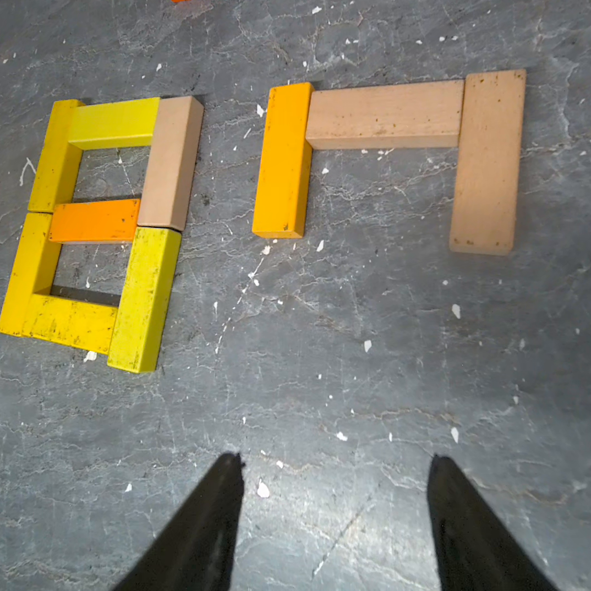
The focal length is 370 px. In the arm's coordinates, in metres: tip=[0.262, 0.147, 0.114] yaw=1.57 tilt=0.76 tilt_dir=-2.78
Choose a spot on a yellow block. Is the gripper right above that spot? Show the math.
Yellow block: at (155, 248)
Going straight down, the gripper lands at: (407, 414)
Gap right in the picture ≈ -0.163 m
Gap up in the picture ≈ 0.094 m
Picture right, in the arm's axes = (cos(yaw), sin(yaw)) = (cos(1.57), sin(1.57)) = (0.001, 1.000)
Picture up, in the arm's axes = (-sin(yaw), cos(yaw)) = (-1.000, 0.001)
Move = gap right × picture right + gap up × picture up = -0.163 × (0.001, 1.000) + 0.094 × (-1.000, 0.001) = (-0.094, -0.163) m
Goal = tip + move = (0.262, 0.147) + (-0.094, -0.163) = (0.168, -0.016) m
Length of the move = √((-0.094)² + (-0.163)²) = 0.188 m
Lined up (within 0.02 m)? 0.188 ≥ 0.02, so no
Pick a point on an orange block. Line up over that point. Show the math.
Orange block: at (89, 223)
Going straight down, the gripper lands at: (407, 414)
Gap right in the picture ≈ -0.228 m
Gap up in the picture ≈ 0.117 m
Picture right, in the arm's axes = (cos(yaw), sin(yaw)) = (cos(1.57), sin(1.57)) = (0.001, 1.000)
Picture up, in the arm's axes = (-sin(yaw), cos(yaw)) = (-1.000, 0.001)
Move = gap right × picture right + gap up × picture up = -0.228 × (0.001, 1.000) + 0.117 × (-1.000, 0.001) = (-0.117, -0.228) m
Goal = tip + move = (0.262, 0.147) + (-0.117, -0.228) = (0.145, -0.081) m
Length of the move = √((-0.117)² + (-0.228)²) = 0.256 m
Lined up before moving (within 0.02 m)? 0.256 ≥ 0.02, so no
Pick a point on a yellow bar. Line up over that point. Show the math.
Yellow bar: at (114, 124)
Going straight down, the gripper lands at: (407, 414)
Gap right in the picture ≈ -0.214 m
Gap up in the picture ≈ 0.190 m
Picture right, in the arm's axes = (cos(yaw), sin(yaw)) = (cos(1.57), sin(1.57)) = (0.001, 1.000)
Picture up, in the arm's axes = (-sin(yaw), cos(yaw)) = (-1.000, 0.001)
Move = gap right × picture right + gap up × picture up = -0.214 × (0.001, 1.000) + 0.190 × (-1.000, 0.001) = (-0.190, -0.214) m
Goal = tip + move = (0.262, 0.147) + (-0.190, -0.214) = (0.072, -0.067) m
Length of the move = √((-0.190)² + (-0.214)²) = 0.286 m
Lined up before moving (within 0.02 m)? 0.286 ≥ 0.02, so no
